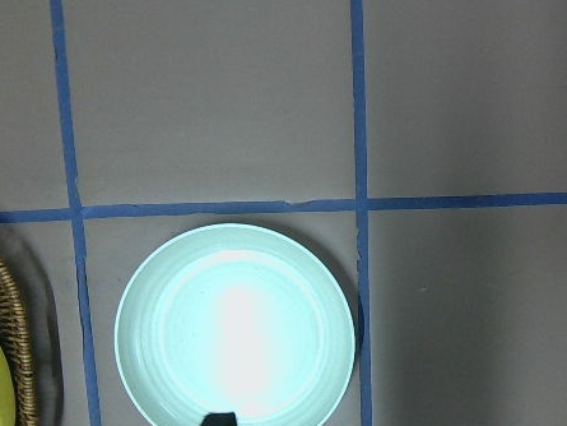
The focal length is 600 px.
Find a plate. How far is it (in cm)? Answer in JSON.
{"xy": [237, 338], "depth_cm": 50.4}
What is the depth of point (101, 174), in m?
0.488
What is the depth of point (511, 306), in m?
0.511
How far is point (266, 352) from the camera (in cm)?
50.6
